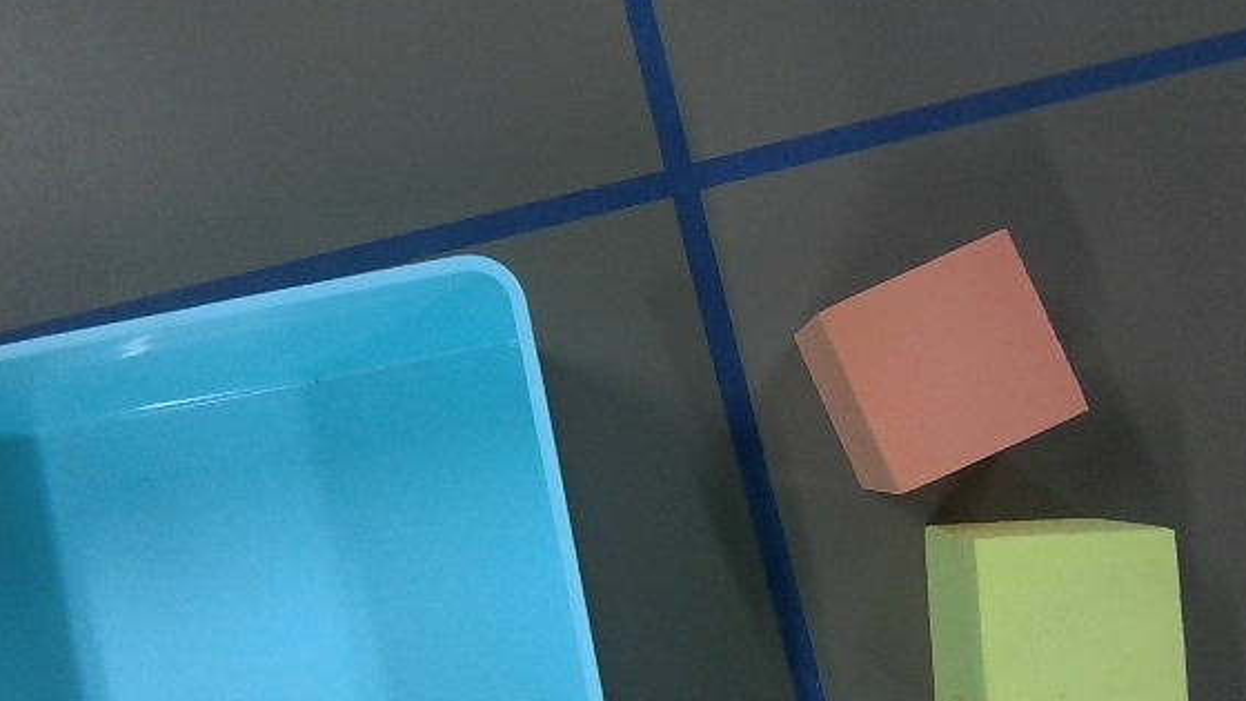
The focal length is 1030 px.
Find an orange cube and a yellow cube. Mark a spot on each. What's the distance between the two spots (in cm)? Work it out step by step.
Orange cube: pixel (940, 361), depth ≈ 31.5 cm
Yellow cube: pixel (1057, 633), depth ≈ 31.3 cm
Offset in the image plane ≈ 9.0 cm
Depth offset = 31.5 − 31.3 = 0.2 cm
Straight-line distance = √(offset in the image plane² + depth offset²) = √(9.0² + 0.2²) = 9.0 cm
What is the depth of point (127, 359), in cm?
30.0
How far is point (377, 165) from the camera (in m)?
0.375
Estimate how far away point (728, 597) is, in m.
0.372
